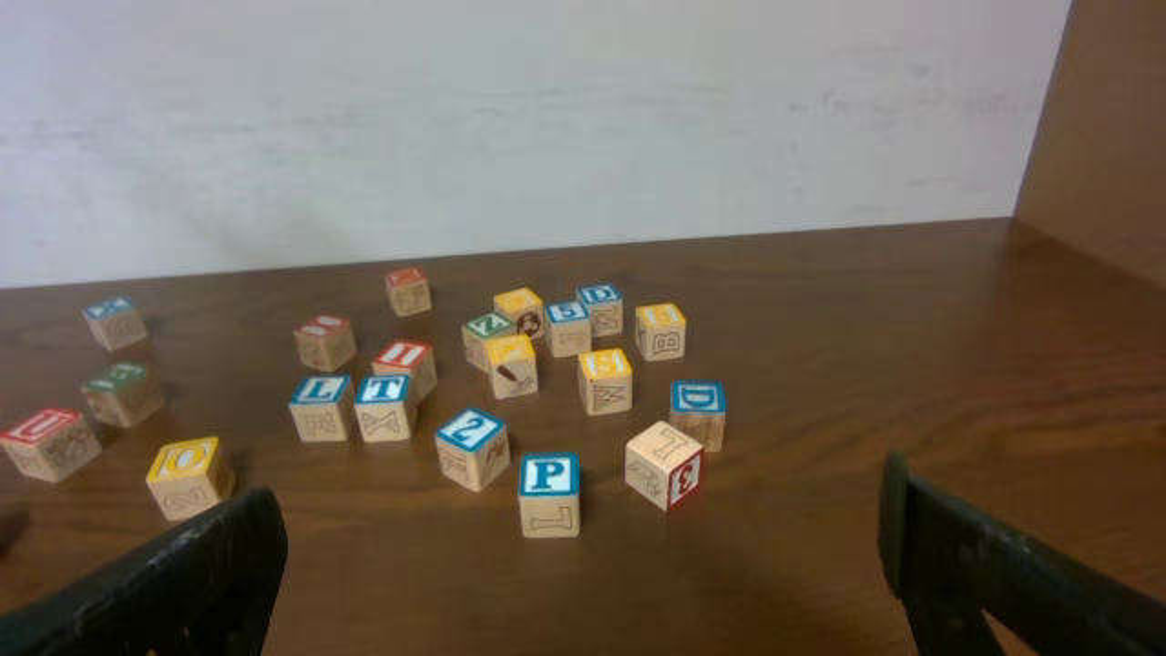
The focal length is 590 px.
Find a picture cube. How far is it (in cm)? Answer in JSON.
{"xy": [470, 438], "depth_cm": 32.5}
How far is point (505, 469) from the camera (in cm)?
34.6
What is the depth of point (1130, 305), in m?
0.482
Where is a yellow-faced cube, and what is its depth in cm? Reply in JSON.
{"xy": [192, 474], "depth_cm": 31.0}
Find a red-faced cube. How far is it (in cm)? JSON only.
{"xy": [407, 358], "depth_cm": 39.7}
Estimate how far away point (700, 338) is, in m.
0.465
